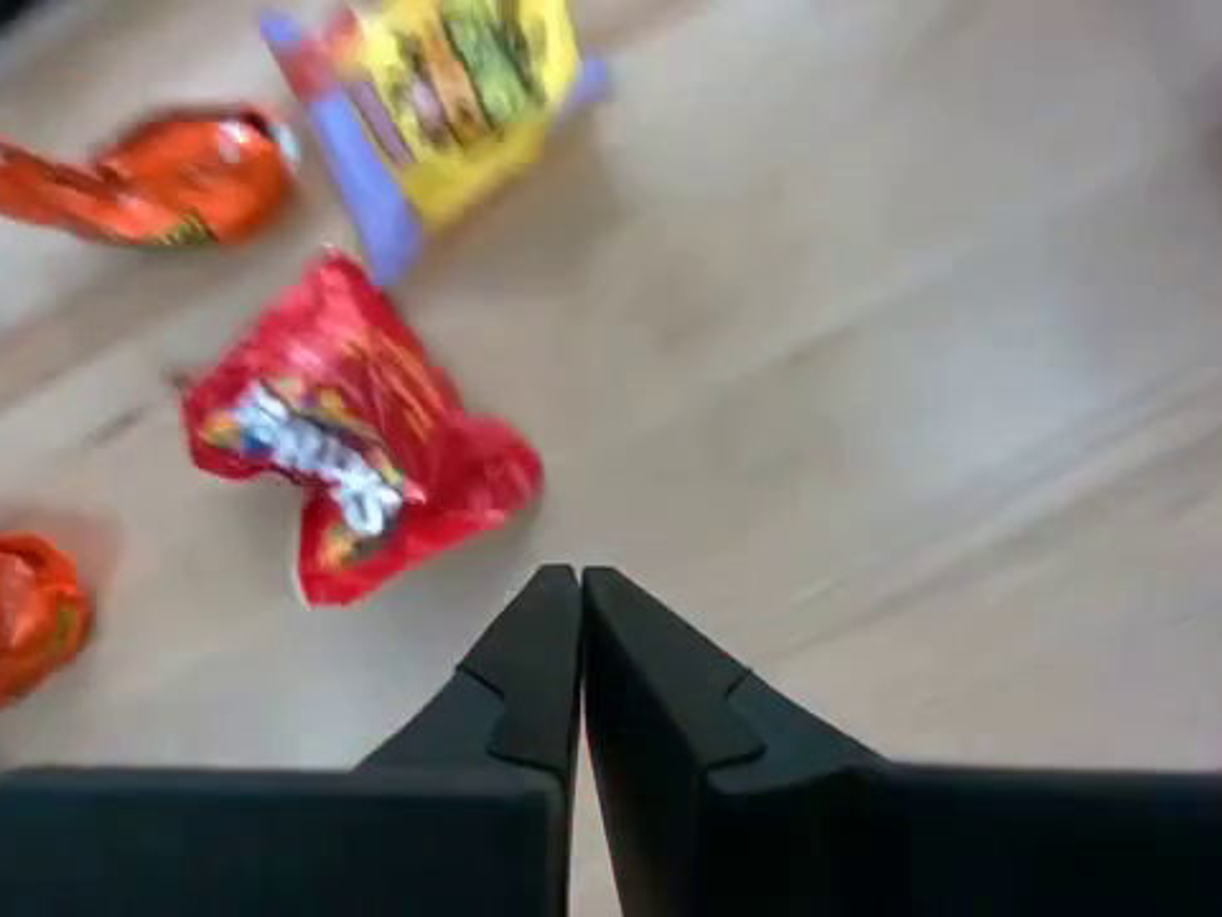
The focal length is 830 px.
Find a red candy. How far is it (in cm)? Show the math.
Position in the image: (357, 457)
Opposite edges: (249, 326), (439, 549)
Size in the image = sqrt((439 - 249)^2 + (549 - 326)^2) = 293 px
True size ≈ 7.6 cm
Distance = focal length * true size / size in the image = 830 * 7.6 / 293 = 21.5 cm
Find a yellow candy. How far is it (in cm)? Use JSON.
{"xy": [441, 62], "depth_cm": 20.2}
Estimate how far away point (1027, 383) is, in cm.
20.1
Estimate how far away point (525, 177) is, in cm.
21.5
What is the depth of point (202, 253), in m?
0.226
